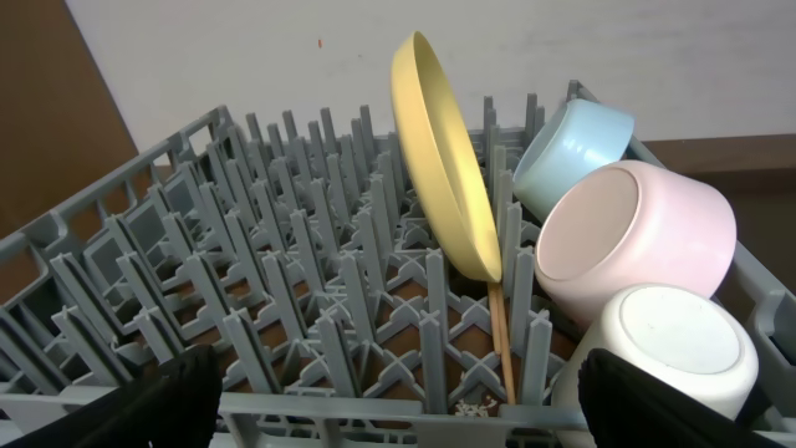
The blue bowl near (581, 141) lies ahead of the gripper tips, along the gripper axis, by 23.7 cm.
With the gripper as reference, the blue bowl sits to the right.
